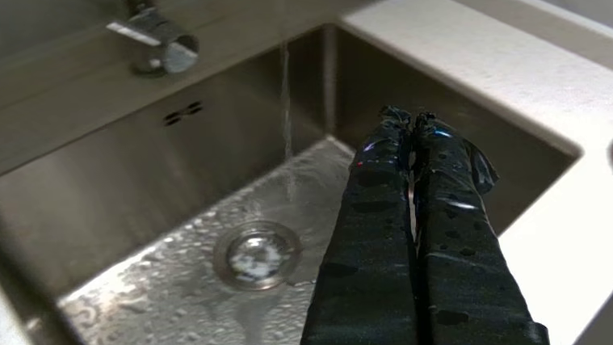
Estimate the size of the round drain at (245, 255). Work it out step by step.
Actual span ≈ 11.2 cm
Edges: (215, 255), (299, 255)
Apparent span = 299 - 215 = 84 px
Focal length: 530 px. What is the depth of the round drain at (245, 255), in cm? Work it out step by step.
Distance = focal length × actual span / apparent span = 530 × 11.2 / 84 = 70.7 cm
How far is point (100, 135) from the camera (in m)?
0.581
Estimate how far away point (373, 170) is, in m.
0.116
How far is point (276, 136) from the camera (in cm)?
78.6
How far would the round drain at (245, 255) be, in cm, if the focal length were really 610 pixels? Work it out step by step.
Distance = focal length × actual span / apparent span = 610 × 11.2 / 84 = 81.3 cm
